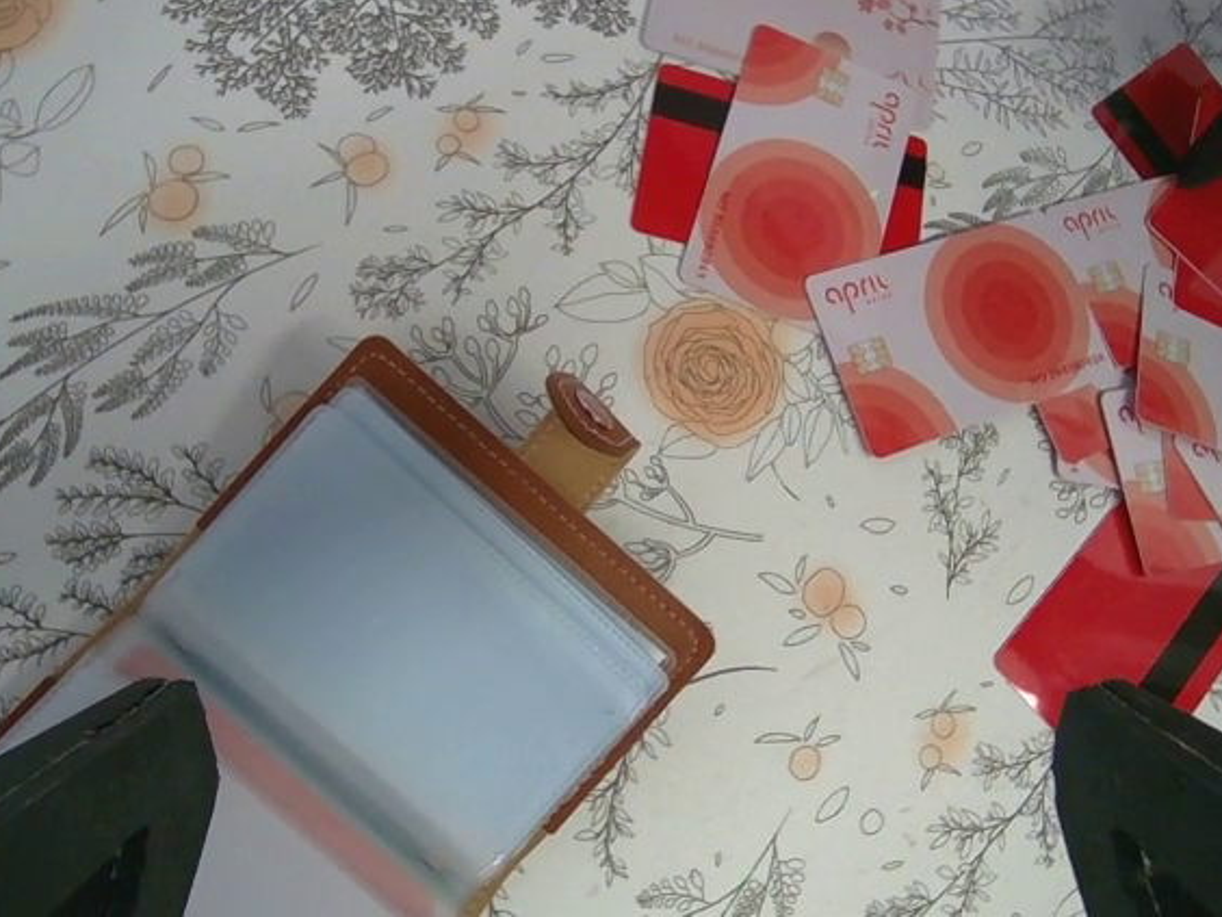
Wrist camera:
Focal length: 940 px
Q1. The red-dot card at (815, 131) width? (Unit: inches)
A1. I'd estimate 2.1 inches.

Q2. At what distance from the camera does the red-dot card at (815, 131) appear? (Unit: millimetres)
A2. The depth is 273 millimetres.

